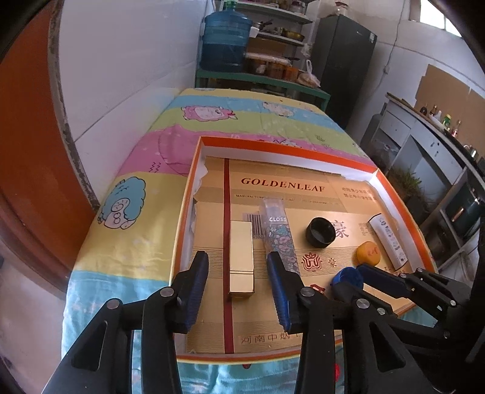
Operator: Looking through the camera, how would the gold box at (241, 256) have to move, left/right, up/down and forward/back, to end up at the flowered box marked GLOSS at (278, 234)?
Robot: right: 30 mm, then up: 14 mm, then forward: 14 mm
Operator: In the frame, which way do you look from the shallow tray at (194, 169) to find the flowered box marked GLOSS at (278, 234): down or up?
Robot: down
Operator: If the robot picked up the flowered box marked GLOSS at (278, 234), which horizontal direction would it need to carry it to reach the shallow tray at (194, 169)?
Robot: left
Operator: Is the gold box at (241, 256) more than 40 mm wide? (Y/N)
Robot: N
